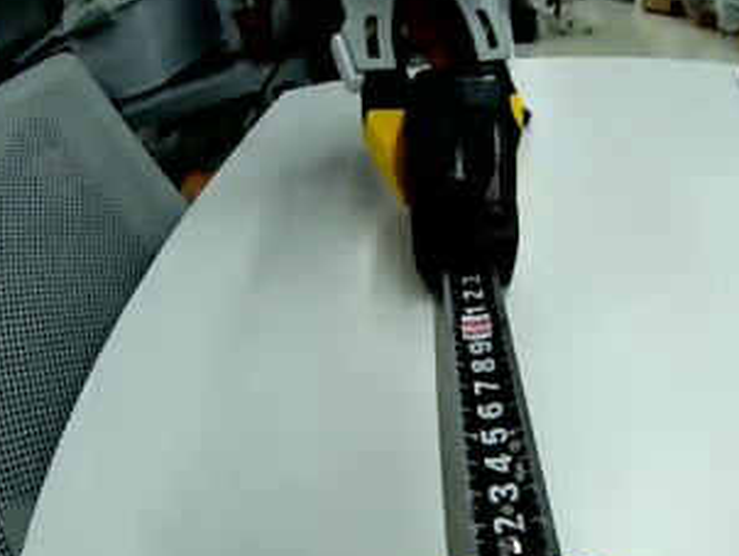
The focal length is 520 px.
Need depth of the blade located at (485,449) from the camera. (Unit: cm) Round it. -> 14 centimeters
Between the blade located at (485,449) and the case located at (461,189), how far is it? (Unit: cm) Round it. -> 11 centimeters
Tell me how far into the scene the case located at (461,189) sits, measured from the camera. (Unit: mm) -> 206 millimeters
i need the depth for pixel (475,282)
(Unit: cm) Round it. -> 21 centimeters
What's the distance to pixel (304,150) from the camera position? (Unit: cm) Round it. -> 42 centimeters
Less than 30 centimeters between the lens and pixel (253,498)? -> yes
